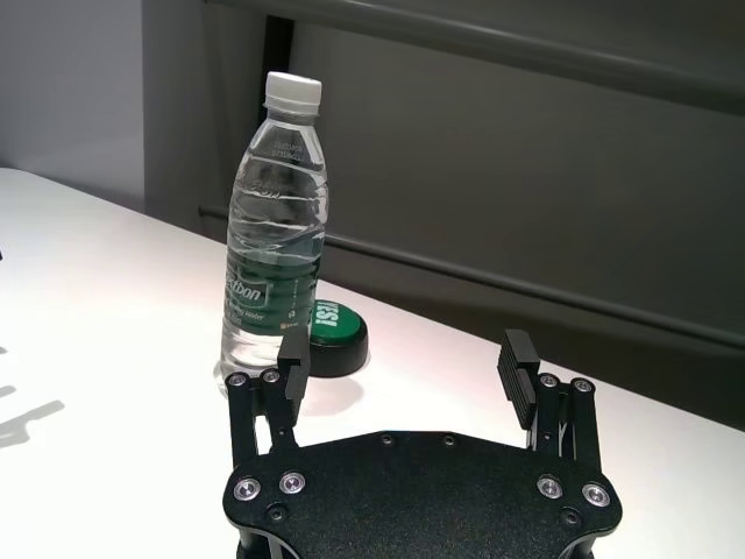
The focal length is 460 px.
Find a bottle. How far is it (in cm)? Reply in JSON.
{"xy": [277, 214], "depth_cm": 27.0}
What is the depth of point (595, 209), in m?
0.851
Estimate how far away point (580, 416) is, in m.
0.138
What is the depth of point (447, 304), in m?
1.004
